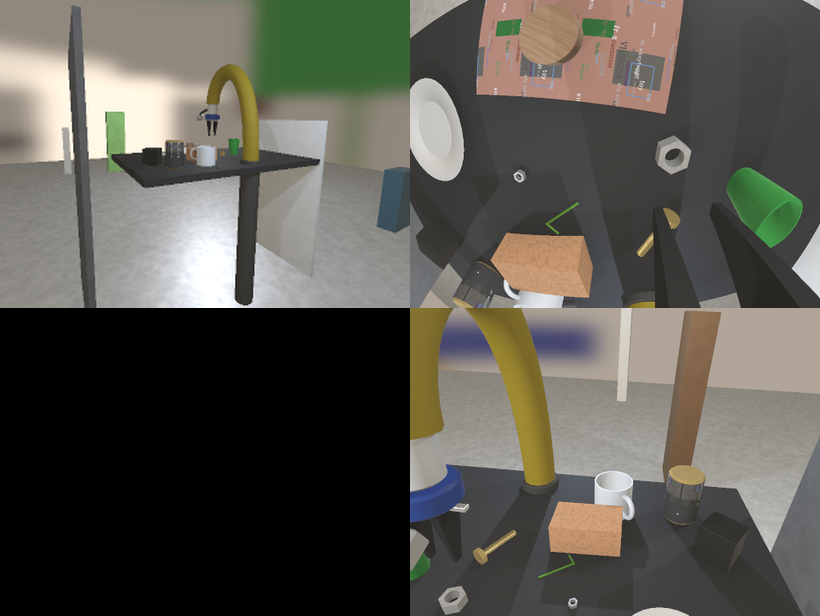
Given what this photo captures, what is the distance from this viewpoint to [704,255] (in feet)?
0.903

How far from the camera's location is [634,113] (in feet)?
0.631

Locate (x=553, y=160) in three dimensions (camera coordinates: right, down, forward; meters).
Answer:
(-0.068, 0.007, 0.213)

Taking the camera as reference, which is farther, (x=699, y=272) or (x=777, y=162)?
(x=699, y=272)

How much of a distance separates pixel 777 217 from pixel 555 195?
27.1 centimetres

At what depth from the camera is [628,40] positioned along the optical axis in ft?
0.442

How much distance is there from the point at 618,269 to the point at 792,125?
33.9 centimetres

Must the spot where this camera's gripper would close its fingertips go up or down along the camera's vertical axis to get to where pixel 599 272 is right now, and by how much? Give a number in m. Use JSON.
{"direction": "down", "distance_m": 0.168}

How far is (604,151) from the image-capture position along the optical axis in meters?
0.208

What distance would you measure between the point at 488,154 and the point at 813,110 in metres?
0.449

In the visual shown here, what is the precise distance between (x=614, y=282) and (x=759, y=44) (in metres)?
0.413

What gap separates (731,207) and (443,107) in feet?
1.341

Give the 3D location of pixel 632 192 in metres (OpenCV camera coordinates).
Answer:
(0.020, 0.044, 0.227)

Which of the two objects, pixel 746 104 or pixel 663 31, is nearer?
pixel 663 31

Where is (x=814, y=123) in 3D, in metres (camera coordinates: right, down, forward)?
(0.294, -0.044, 0.184)

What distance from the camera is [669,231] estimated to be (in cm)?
8.2

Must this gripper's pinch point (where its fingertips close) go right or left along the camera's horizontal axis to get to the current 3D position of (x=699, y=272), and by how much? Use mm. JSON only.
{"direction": "right", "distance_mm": 113}

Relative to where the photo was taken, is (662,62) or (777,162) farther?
(777,162)

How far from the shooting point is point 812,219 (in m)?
0.258

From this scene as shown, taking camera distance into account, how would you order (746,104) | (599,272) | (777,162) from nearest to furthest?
1. (746,104)
2. (777,162)
3. (599,272)

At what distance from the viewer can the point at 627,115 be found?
193 millimetres

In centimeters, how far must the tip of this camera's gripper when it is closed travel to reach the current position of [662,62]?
10.9

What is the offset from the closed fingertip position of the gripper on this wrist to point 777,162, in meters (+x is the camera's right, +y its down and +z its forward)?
(0.181, -0.021, 0.100)

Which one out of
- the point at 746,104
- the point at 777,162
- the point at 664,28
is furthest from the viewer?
the point at 777,162

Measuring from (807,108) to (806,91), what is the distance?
25 mm

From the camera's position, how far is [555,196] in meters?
0.233

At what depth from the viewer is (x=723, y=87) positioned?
17.8 centimetres
